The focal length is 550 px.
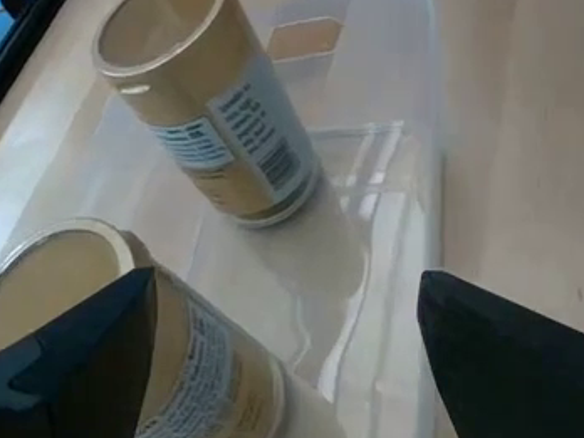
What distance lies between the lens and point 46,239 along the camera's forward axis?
6.12 inches

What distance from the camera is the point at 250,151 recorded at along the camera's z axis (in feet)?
0.727

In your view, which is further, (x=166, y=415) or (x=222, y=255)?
(x=222, y=255)

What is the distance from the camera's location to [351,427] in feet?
0.710

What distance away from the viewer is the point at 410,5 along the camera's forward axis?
1.055 ft

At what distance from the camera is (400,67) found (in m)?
0.300

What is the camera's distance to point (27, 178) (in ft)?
1.204

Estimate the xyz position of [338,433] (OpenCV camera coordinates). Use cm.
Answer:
(1.7, 8.3, 21.6)

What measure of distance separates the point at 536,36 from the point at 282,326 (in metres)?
0.189

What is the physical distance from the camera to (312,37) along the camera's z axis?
0.336 meters

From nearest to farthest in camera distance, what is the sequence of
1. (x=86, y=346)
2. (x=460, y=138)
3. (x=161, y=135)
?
(x=86, y=346) < (x=161, y=135) < (x=460, y=138)

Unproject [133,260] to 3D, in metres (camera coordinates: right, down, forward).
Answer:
(-0.042, 0.011, 0.139)

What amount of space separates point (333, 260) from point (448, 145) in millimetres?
78

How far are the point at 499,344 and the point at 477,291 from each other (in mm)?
17

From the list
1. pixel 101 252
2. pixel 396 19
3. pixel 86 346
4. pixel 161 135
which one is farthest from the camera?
pixel 396 19

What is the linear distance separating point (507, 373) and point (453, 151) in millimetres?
195

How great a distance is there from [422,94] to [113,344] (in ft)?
0.796

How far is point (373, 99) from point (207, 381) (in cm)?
18.7

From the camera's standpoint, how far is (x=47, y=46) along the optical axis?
45.3 cm

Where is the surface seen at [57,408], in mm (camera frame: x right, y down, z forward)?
(-27, 22, 59)

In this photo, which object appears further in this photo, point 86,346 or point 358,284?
point 358,284

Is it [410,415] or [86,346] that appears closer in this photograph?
[86,346]

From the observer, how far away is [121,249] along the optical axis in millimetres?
142
